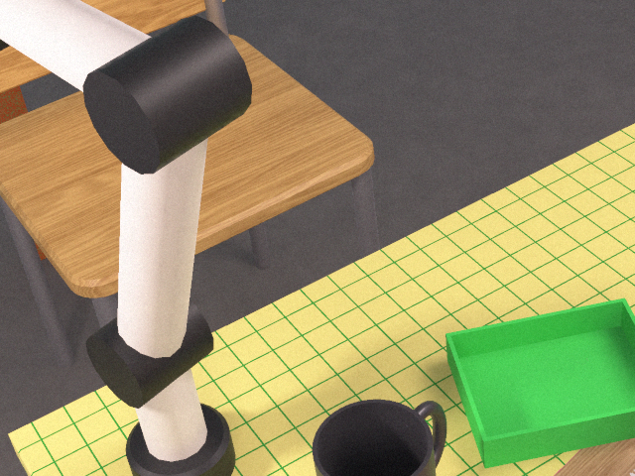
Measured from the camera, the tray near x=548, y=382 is 3.1 ft away.
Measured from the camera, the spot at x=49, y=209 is 5.2 ft away.
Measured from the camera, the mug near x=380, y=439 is 2.8 ft away.
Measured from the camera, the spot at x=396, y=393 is 3.1 ft away.
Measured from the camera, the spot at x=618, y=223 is 3.6 ft away.
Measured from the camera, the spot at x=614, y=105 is 7.9 ft away.
